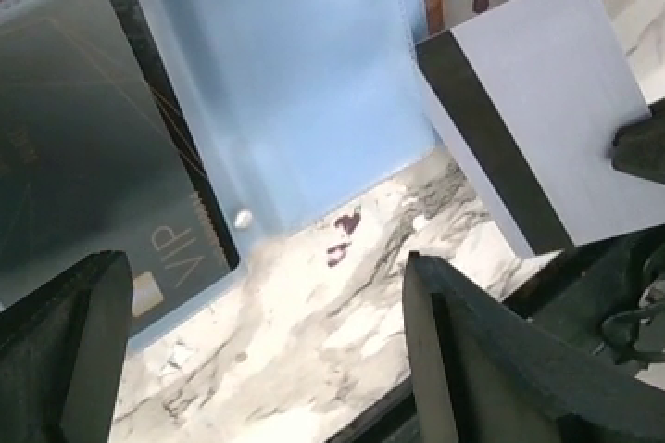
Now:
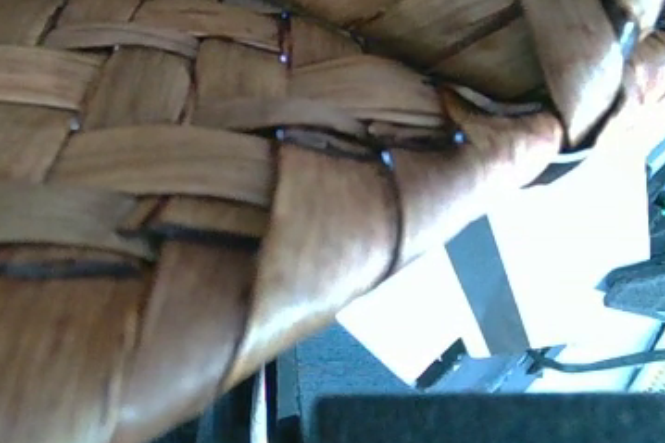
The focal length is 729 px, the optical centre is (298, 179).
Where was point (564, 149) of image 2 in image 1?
moved
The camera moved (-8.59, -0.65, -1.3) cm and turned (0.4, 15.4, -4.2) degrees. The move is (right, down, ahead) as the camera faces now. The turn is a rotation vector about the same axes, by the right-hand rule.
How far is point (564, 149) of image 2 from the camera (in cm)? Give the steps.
Same point in image 1: it moved, so can't triangulate
Estimated depth ≈ 5.1 cm
